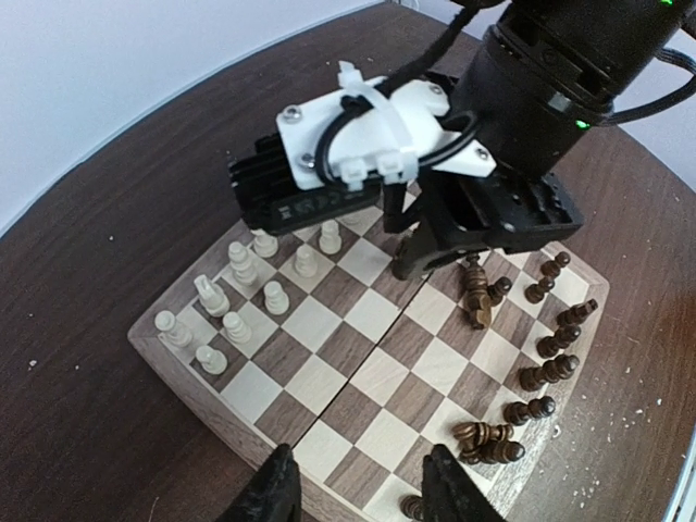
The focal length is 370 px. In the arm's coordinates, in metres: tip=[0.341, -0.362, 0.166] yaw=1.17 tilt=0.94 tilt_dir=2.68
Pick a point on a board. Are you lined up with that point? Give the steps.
Board: at (361, 377)
Spot straight below the gripper: (345, 461)
Gap right in the picture ≈ 0.010 m
Gap up in the picture ≈ 0.054 m
Picture right, in the arm's axes = (cos(yaw), sin(yaw)) = (cos(1.17), sin(1.17)) = (0.390, 0.921)
Picture up, in the arm's axes = (-sin(yaw), cos(yaw)) = (-0.921, 0.390)
Move = gap right × picture right + gap up × picture up = 0.010 × (0.390, 0.921) + 0.054 × (-0.921, 0.390) = (-0.046, 0.030) m
Target = tip + move = (0.341, -0.362) + (-0.046, 0.030) = (0.295, -0.332) m
Length of the move = √((-0.046)² + 0.030²) = 0.055 m
Lined up (within 0.02 m)? 0.055 ≥ 0.02, so no
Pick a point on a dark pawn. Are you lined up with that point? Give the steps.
Dark pawn: at (539, 408)
Spot straight below the gripper: (345, 461)
Gap right in the picture ≈ 0.111 m
Gap up in the picture ≈ 0.023 m
Picture right, in the arm's axes = (cos(yaw), sin(yaw)) = (cos(1.17), sin(1.17)) = (0.390, 0.921)
Picture up, in the arm's axes = (-sin(yaw), cos(yaw)) = (-0.921, 0.390)
Move = gap right × picture right + gap up × picture up = 0.111 × (0.390, 0.921) + 0.023 × (-0.921, 0.390) = (0.022, 0.111) m
Target = tip + move = (0.341, -0.362) + (0.022, 0.111) = (0.363, -0.251) m
Length of the move = √(0.022² + 0.111²) = 0.113 m
Lined up (within 0.02 m)? 0.113 ≥ 0.02, so no
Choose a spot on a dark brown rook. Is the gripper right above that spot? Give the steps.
Dark brown rook: at (576, 315)
Spot straight below the gripper: (345, 461)
Gap right in the picture ≈ 0.168 m
Gap up in the picture ≈ 0.090 m
Picture right, in the arm's axes = (cos(yaw), sin(yaw)) = (cos(1.17), sin(1.17)) = (0.390, 0.921)
Picture up, in the arm's axes = (-sin(yaw), cos(yaw)) = (-0.921, 0.390)
Move = gap right × picture right + gap up × picture up = 0.168 × (0.390, 0.921) + 0.090 × (-0.921, 0.390) = (-0.017, 0.190) m
Target = tip + move = (0.341, -0.362) + (-0.017, 0.190) = (0.324, -0.172) m
Length of the move = √((-0.017)² + 0.190²) = 0.191 m
Lined up (within 0.02 m)? 0.191 ≥ 0.02, so no
